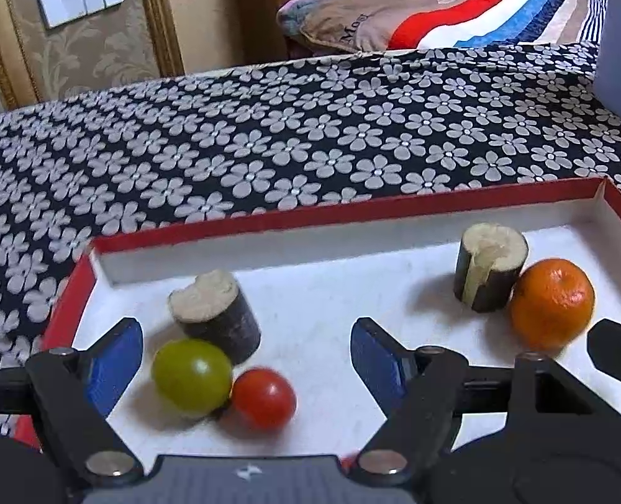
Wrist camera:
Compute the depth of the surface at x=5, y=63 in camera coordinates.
About 65.3 centimetres
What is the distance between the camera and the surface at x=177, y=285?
About 25.0 centimetres
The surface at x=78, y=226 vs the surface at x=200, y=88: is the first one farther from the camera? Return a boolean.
False
